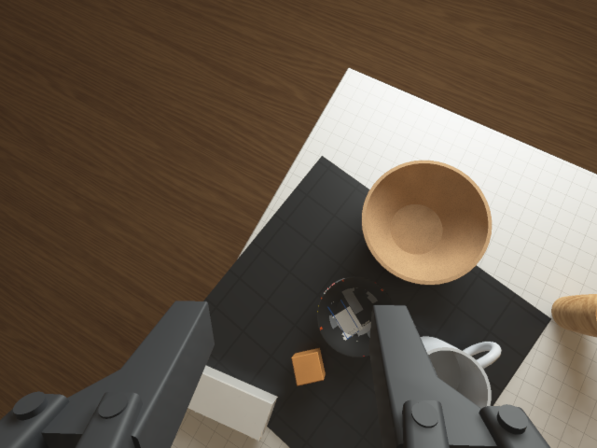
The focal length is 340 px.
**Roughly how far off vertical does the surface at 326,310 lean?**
37°.

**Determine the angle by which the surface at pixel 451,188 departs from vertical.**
32°.

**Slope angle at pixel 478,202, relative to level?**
71°.

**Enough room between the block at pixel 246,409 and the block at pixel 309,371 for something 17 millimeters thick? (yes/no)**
Yes.

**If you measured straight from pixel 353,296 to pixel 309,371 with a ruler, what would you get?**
108 millimeters.

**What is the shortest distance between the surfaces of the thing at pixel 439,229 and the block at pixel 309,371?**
132 millimeters.

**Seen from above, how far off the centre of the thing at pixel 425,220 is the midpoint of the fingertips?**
145 millimeters.

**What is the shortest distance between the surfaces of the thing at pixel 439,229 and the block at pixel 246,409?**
212 millimeters.

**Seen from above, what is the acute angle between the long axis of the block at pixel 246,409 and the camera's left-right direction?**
21°.

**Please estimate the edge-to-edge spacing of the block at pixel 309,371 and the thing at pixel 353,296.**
16 millimeters.

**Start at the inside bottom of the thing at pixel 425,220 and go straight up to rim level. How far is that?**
58 millimeters.

